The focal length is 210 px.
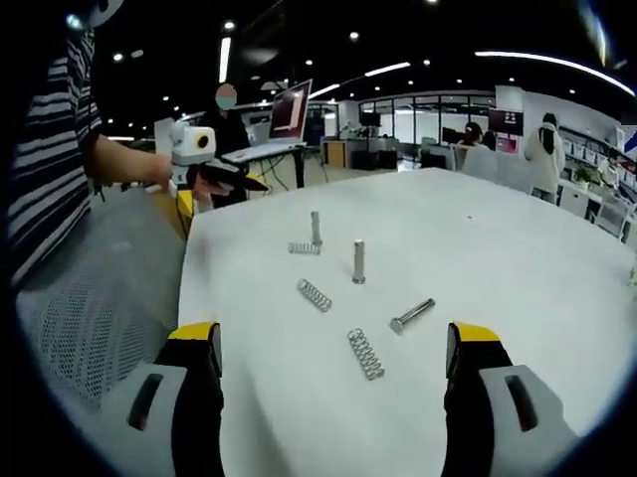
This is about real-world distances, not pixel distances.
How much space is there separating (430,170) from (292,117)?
2.556 feet

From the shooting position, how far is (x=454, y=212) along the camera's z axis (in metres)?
0.467

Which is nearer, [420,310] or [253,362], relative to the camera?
[253,362]

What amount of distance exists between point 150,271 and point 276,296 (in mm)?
223

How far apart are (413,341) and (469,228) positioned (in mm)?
329

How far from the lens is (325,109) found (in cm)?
508.2

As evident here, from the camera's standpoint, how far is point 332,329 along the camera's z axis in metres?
0.201

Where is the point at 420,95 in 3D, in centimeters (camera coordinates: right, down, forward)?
(241.2, -361.3, 416.4)

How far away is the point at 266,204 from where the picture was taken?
1.998ft

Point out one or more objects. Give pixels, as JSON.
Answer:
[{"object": "grey mesh chair", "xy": [101, 299]}]

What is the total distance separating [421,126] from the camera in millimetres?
4649

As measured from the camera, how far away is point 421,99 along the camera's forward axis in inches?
169.34

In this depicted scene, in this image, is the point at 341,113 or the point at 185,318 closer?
the point at 185,318

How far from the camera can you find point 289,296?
0.250 meters

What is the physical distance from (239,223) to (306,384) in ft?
1.391

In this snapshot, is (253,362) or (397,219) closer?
(253,362)

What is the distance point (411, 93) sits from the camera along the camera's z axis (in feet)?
14.194

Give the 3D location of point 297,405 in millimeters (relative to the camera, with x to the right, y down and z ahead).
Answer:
(-24, 136, 125)
